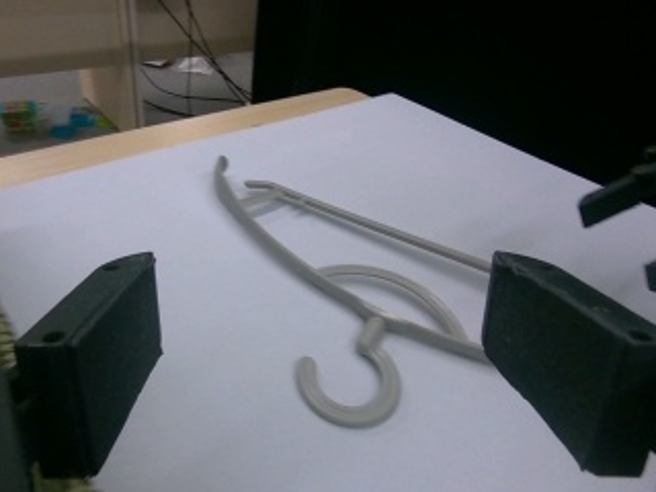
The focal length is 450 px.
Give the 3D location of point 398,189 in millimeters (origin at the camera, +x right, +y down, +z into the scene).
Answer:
(74, -60, 482)

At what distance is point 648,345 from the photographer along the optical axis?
0.069 m

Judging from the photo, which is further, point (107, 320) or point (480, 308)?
point (480, 308)

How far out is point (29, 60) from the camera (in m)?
1.333

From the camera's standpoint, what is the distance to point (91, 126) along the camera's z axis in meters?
1.772

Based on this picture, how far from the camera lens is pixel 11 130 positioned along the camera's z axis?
5.375 ft

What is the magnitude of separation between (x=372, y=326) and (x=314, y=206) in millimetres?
148

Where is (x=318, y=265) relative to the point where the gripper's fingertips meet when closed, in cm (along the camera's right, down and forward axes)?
(-0.8, 0.9, 25.1)

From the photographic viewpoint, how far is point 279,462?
234mm

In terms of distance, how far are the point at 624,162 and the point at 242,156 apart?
2.627 feet

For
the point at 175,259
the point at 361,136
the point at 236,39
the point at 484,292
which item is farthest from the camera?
the point at 236,39

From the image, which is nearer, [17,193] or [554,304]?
[554,304]

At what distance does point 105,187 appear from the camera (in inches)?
15.46

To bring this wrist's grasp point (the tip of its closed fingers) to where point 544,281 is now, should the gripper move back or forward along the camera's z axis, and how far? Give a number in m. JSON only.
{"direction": "back", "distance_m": 0.026}

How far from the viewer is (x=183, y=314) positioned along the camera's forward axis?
0.975 ft

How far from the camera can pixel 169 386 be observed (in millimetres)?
254

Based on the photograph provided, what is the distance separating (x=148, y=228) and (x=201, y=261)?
0.061 m

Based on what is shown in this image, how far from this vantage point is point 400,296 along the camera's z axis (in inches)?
13.96

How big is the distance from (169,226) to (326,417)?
0.681 feet

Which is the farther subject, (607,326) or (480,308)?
(480,308)

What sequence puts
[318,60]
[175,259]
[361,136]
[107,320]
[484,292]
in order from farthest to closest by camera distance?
[318,60] > [361,136] > [484,292] > [175,259] > [107,320]

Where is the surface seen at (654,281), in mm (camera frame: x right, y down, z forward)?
(188, 21, 274)

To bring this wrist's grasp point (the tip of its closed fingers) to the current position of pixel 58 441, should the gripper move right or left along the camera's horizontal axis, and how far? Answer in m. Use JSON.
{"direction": "left", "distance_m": 0.042}

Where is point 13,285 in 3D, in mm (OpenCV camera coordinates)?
(-218, 28, 286)

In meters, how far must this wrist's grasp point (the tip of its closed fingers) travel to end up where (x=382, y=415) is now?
0.186

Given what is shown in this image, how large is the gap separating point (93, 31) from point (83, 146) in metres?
1.207

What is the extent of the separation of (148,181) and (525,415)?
363 millimetres
